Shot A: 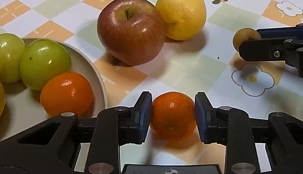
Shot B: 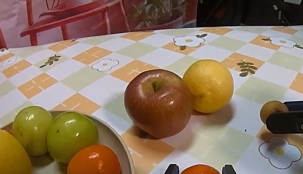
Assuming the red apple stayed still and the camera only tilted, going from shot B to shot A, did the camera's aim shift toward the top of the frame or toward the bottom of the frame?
toward the bottom of the frame
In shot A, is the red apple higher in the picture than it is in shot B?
yes
